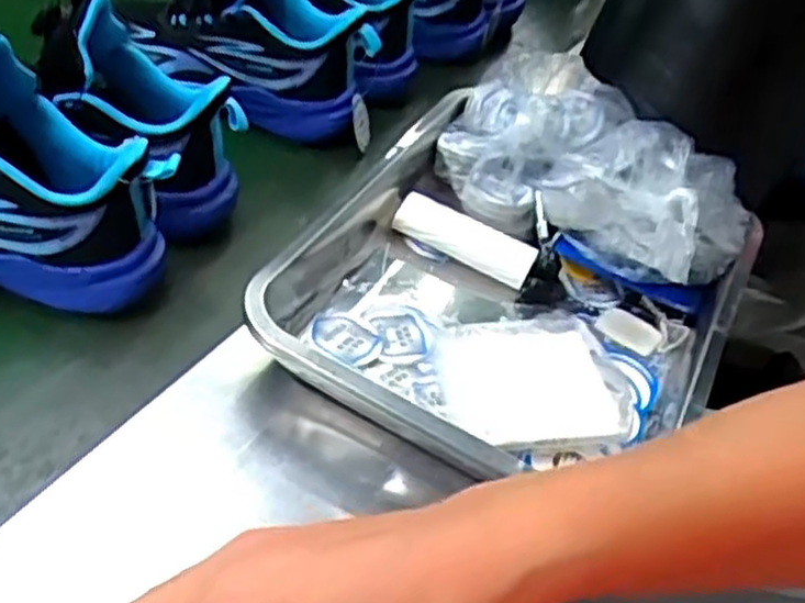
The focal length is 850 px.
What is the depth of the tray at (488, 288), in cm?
56.6
